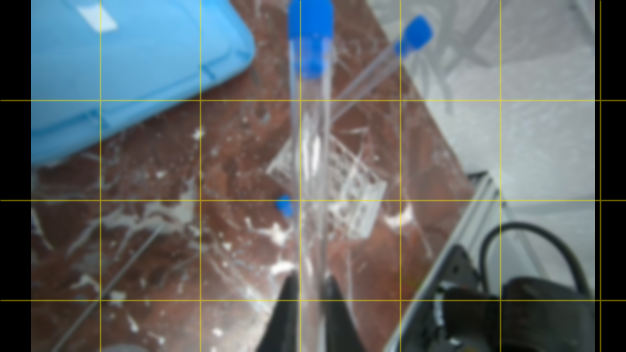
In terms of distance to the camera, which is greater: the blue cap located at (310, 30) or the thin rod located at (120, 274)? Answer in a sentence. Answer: I'd go with the thin rod.
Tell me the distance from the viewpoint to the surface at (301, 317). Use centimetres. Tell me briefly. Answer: Around 8.2 cm.
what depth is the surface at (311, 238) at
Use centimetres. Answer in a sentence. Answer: I'd estimate 8.3 cm.
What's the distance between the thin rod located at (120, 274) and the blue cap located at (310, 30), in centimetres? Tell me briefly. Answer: approx 20.9 cm
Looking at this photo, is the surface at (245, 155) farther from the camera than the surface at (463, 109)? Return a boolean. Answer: false
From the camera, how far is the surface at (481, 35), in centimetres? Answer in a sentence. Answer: The camera is 36.2 cm from the surface at (481, 35).
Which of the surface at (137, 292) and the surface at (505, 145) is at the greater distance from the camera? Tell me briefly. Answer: The surface at (505, 145), I'd say.
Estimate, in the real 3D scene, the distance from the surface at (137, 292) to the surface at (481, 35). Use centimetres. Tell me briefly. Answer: Close to 59.4 cm.
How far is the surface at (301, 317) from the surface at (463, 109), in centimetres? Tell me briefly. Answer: Looks like 51.9 cm.
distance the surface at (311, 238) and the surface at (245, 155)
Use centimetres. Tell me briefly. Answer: Around 16.3 cm, point to point.
